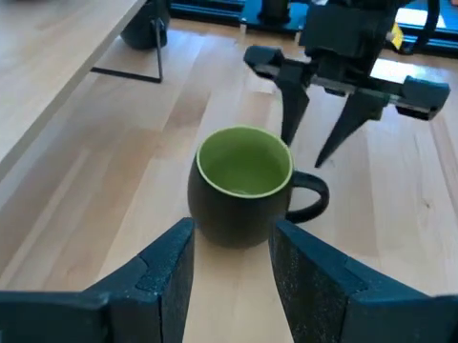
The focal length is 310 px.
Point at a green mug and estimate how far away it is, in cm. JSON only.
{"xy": [244, 179], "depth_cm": 32.3}
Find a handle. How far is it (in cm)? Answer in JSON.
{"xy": [308, 181], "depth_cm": 28.7}
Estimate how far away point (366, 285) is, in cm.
6.1
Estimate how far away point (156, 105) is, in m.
0.468
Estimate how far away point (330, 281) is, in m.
0.064
